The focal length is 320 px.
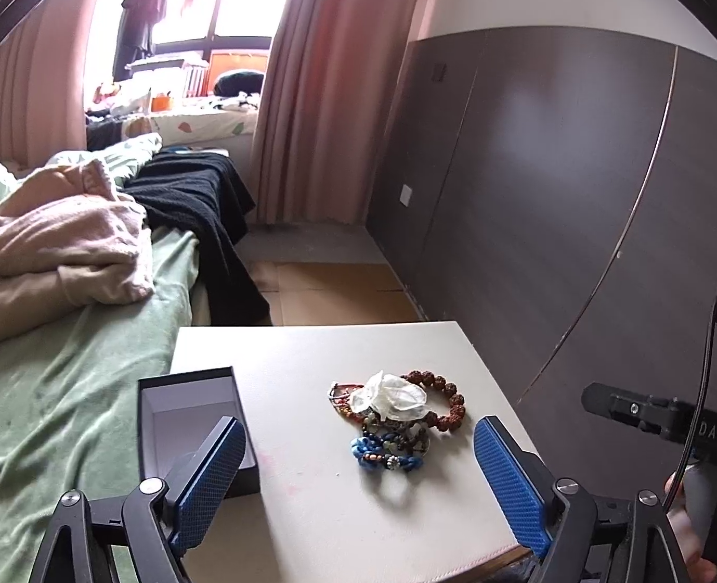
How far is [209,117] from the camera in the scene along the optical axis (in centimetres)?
136.8

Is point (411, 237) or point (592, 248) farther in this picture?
point (411, 237)

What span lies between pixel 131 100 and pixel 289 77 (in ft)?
4.144

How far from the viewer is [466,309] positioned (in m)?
1.036

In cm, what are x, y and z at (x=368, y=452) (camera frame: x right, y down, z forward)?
(1.0, 15.5, 28.4)

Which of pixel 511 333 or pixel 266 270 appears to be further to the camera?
pixel 266 270

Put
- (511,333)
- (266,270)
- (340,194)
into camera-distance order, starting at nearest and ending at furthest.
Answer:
(511,333), (266,270), (340,194)

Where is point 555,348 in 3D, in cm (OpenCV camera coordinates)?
(48.6, 12.7, 67.5)

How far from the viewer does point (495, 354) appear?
0.887 meters

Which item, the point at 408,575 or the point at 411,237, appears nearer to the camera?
the point at 408,575

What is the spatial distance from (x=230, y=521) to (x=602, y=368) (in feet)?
2.380

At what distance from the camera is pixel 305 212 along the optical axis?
5.669 ft

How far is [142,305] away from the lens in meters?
0.426

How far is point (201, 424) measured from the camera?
0.287 meters

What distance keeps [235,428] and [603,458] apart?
76.5cm

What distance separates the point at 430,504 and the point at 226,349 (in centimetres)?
30.9

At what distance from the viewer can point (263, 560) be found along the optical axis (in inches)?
7.47

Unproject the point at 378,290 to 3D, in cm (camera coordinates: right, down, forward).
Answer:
(8.7, -0.6, 140.7)

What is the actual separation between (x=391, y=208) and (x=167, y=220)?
1.165 m

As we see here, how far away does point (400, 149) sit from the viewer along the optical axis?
149.3 cm

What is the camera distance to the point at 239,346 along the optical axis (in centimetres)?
39.8

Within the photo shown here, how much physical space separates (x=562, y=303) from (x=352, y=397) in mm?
597

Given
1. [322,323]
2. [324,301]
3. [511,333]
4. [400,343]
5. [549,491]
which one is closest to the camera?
[549,491]
